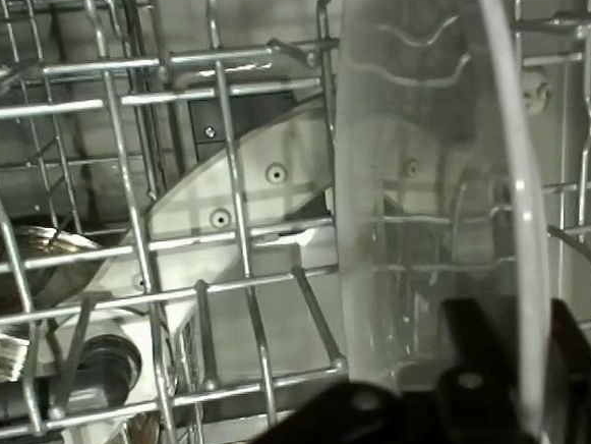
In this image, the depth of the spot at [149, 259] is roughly 31.9 cm.
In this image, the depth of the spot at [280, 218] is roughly 33.7 cm.
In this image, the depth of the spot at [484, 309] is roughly 16.1 cm.
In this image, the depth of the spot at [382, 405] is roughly 11.9 cm.
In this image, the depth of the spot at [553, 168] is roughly 71.7 cm.
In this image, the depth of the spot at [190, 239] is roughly 31.3 cm.
